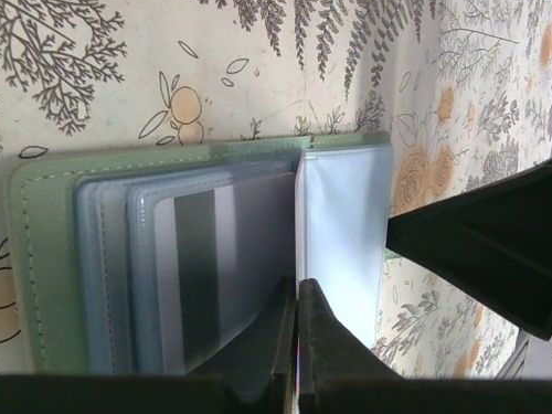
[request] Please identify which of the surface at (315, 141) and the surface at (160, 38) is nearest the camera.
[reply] the surface at (160, 38)
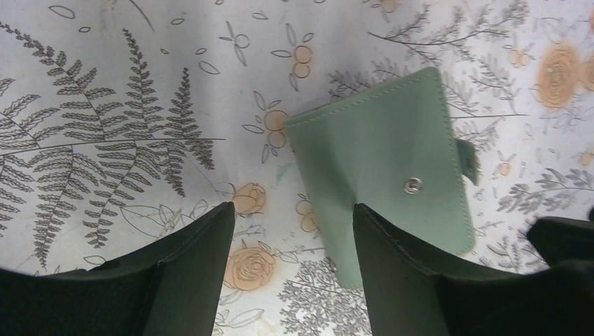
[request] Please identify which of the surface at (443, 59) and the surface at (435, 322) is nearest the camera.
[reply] the surface at (435, 322)
